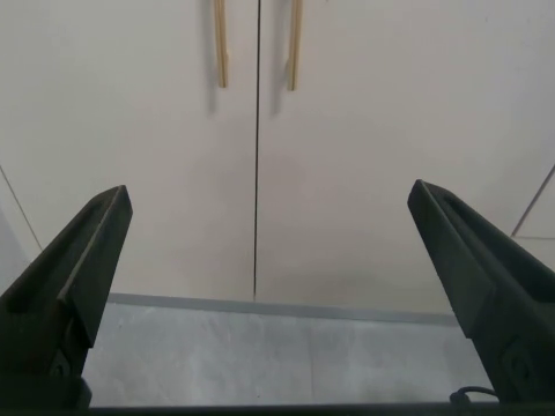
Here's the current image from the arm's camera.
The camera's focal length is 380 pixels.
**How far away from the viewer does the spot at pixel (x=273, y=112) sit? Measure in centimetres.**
Along the camera's viewing axis, the spot at pixel (x=273, y=112) is 48.0 cm out.

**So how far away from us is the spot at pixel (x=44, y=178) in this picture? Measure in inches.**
The distance between the lens and the spot at pixel (x=44, y=178) is 21.4 in.

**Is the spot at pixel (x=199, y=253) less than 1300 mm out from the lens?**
Yes

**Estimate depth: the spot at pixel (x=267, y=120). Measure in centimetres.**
Seen from the camera, the spot at pixel (x=267, y=120) lies at a depth of 48.7 cm.

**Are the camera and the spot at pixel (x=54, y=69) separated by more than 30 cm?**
Yes

